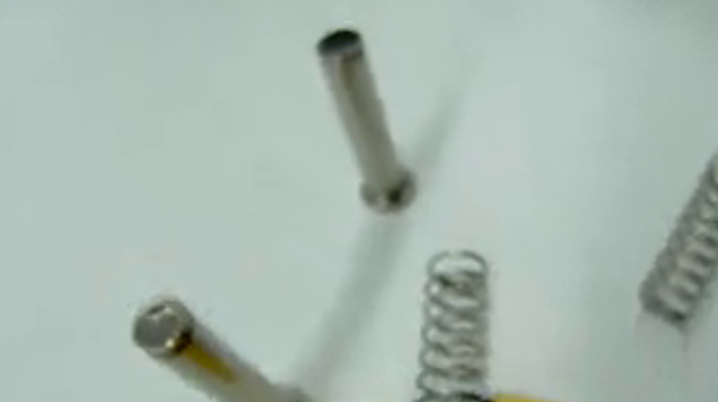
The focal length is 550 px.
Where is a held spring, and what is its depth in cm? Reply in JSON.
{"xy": [452, 317], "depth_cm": 13.7}
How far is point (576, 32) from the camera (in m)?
0.208
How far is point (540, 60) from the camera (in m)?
0.200
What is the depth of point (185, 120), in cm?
20.9
